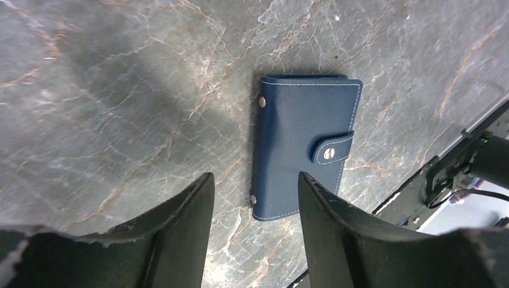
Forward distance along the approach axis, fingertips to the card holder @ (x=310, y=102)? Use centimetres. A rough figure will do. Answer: Looks like 5 centimetres.
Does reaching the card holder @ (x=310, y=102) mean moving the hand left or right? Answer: right
